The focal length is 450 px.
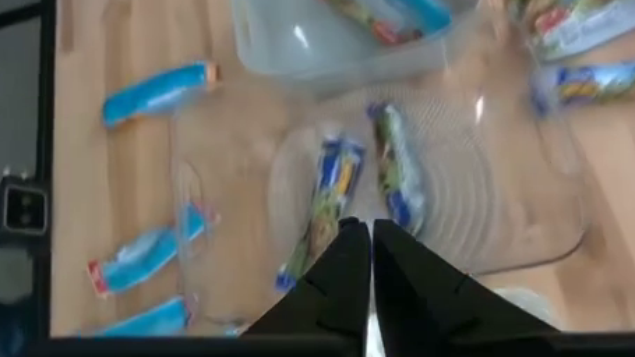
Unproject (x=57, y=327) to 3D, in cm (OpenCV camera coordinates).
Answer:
(-24.2, 13.9, 43.6)

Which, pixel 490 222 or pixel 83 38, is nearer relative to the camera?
pixel 490 222

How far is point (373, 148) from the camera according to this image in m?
0.393

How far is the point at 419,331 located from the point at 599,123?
1.217 feet

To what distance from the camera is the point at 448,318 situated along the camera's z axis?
63 mm

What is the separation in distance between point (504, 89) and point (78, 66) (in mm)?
444

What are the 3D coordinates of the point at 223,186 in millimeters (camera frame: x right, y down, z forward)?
(-87, 7, 430)

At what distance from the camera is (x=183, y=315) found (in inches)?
15.51

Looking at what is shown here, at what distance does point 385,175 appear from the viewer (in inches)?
14.33

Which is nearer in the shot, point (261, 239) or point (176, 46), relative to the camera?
point (261, 239)

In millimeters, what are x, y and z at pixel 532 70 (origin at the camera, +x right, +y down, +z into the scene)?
(188, -95, 386)

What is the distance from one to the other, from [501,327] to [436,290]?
13mm

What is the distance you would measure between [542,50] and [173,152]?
35.0 cm

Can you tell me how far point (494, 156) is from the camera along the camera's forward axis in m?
0.377

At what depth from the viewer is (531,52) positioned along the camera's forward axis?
1.235ft

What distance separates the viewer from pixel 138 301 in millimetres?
422

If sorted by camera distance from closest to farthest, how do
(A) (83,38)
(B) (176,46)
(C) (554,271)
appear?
(C) (554,271) → (B) (176,46) → (A) (83,38)

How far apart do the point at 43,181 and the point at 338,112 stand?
309 mm

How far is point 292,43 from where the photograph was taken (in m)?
0.443

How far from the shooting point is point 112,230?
44.6 centimetres

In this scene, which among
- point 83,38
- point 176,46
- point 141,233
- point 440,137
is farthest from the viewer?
point 83,38

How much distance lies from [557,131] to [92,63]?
47.3 cm

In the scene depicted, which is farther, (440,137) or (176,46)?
(176,46)
